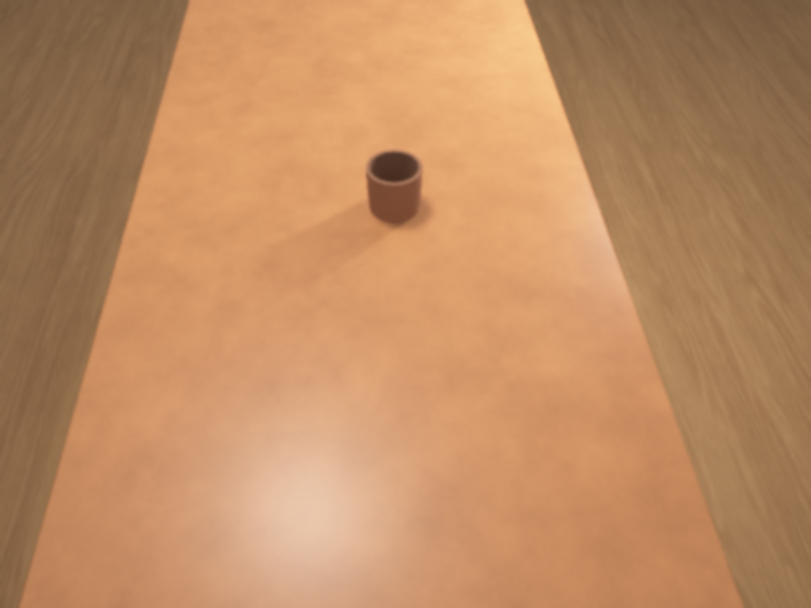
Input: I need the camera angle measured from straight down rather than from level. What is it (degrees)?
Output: 41
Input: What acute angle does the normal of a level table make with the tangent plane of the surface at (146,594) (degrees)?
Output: 90
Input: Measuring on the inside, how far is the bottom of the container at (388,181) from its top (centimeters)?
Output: 5
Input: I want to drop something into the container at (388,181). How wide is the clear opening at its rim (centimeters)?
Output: 6
